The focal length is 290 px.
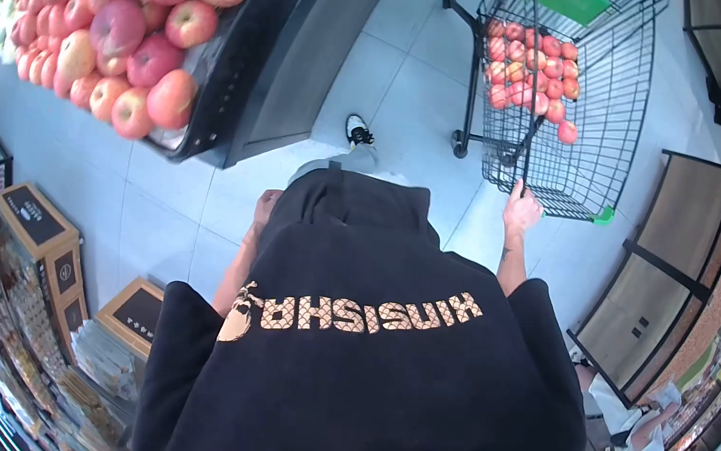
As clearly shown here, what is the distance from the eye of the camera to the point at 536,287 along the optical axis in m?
0.336

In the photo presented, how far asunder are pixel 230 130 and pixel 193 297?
0.283m

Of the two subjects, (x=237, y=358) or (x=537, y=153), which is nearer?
(x=237, y=358)

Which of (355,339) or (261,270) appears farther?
(261,270)

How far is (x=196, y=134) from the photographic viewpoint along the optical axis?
0.351 metres

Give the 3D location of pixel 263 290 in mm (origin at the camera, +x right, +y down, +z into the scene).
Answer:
(-90, 60, 257)

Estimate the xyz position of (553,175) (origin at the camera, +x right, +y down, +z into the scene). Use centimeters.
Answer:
(65.5, -16.3, 82.5)

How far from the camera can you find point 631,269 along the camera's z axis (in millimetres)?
1158

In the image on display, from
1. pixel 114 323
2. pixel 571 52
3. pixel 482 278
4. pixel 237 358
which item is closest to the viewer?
pixel 237 358

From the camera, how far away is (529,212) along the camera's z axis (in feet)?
1.807

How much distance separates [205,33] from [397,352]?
0.408m

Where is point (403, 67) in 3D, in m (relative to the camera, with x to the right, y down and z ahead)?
(0.183, -0.691, 1.140)

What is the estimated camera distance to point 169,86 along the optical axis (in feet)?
0.874

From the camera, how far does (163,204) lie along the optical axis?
1.310 metres

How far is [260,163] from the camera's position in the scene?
4.106 ft

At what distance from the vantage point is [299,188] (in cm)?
47.8

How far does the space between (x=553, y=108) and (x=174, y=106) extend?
98.6cm

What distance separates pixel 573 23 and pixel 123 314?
228.5 cm

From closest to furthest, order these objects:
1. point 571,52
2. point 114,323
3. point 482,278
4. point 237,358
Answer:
point 237,358
point 482,278
point 571,52
point 114,323

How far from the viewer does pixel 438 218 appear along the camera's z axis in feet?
4.342

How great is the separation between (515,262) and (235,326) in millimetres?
459

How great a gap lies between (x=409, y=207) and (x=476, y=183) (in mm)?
952
